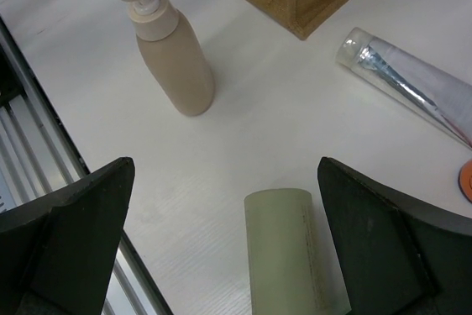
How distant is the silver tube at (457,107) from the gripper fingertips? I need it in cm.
34.8 cm
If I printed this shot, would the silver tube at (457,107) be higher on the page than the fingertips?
yes
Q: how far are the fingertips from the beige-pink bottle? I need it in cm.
21.1 cm
